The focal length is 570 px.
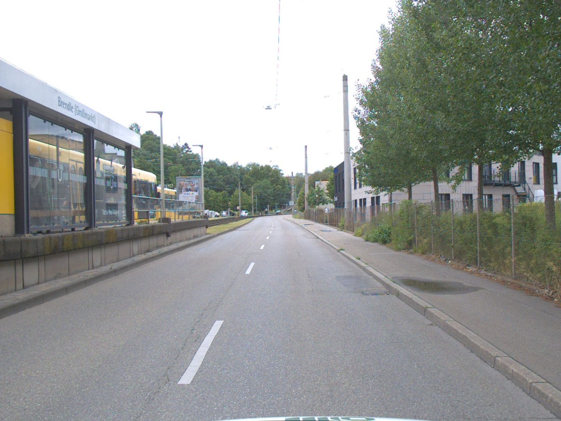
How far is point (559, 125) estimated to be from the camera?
32.1ft

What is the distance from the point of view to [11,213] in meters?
9.96

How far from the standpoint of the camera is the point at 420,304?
8.93m

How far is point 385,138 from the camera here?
23.1 meters

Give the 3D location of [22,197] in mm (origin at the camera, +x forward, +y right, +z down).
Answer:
(10204, -4569, -222)

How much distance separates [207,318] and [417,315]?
3060 mm

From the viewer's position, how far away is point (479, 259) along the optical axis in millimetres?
13271

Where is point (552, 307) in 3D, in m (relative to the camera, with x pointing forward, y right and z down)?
(7.92, 3.86, 1.31)

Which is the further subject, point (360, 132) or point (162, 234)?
point (360, 132)

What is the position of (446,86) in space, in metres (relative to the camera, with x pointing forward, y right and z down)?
(14.60, 4.32, -3.08)

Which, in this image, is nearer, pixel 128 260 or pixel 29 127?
pixel 29 127

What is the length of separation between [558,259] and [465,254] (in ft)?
17.1

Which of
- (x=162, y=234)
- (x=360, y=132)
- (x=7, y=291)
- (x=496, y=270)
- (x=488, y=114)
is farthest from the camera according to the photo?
(x=360, y=132)

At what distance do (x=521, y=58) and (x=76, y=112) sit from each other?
9079 mm

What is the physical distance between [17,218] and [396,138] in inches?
516

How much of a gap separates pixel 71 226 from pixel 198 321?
5.88m

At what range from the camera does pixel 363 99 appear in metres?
27.9

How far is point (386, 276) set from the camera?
12469 mm

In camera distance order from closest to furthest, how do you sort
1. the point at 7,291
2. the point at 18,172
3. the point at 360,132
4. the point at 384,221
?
1. the point at 7,291
2. the point at 18,172
3. the point at 384,221
4. the point at 360,132

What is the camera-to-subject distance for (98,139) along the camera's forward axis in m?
14.4

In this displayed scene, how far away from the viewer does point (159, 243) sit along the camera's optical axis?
20.7m

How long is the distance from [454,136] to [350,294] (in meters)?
5.14
